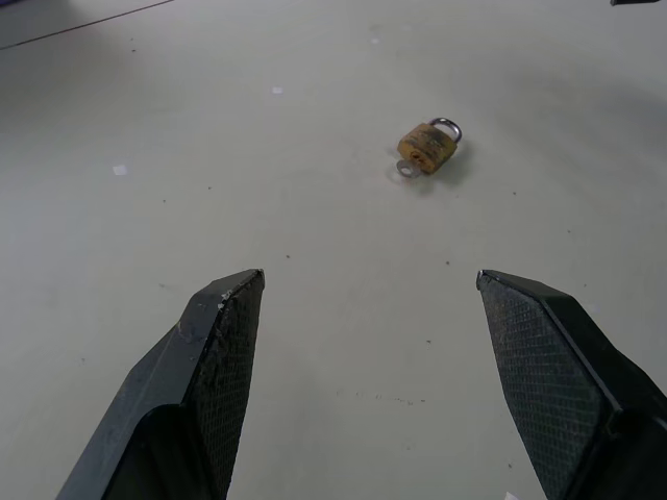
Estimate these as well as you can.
Give me the width of the brass padlock, please. I need it in cm. Number only.
2.3

i need the depth for the brass padlock
I need it in cm. Number only.
20.5

